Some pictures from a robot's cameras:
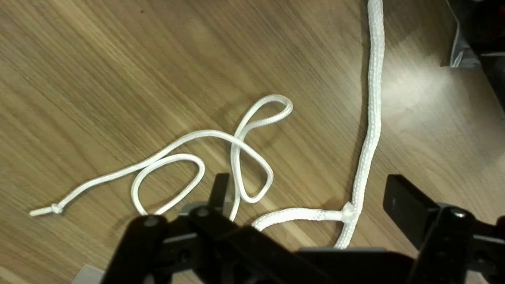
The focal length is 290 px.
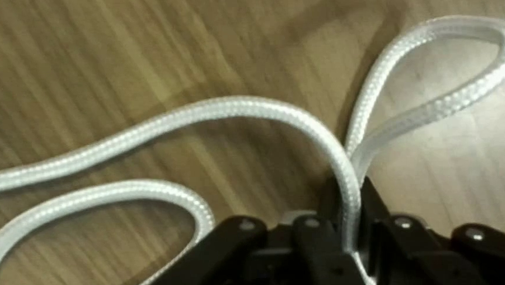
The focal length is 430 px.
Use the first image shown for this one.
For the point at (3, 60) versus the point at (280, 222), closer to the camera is the point at (3, 60).
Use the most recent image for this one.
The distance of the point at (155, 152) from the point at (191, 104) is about 22 mm.
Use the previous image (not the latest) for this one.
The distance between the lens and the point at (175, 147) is 312 mm.
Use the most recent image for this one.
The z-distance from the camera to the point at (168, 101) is 150 mm.
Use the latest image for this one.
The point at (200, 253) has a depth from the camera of 111 mm.
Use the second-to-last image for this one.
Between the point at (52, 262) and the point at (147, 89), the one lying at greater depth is the point at (52, 262).
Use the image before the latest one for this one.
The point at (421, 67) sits 322 mm from the camera.
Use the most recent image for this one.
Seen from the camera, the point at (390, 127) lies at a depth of 148 mm.
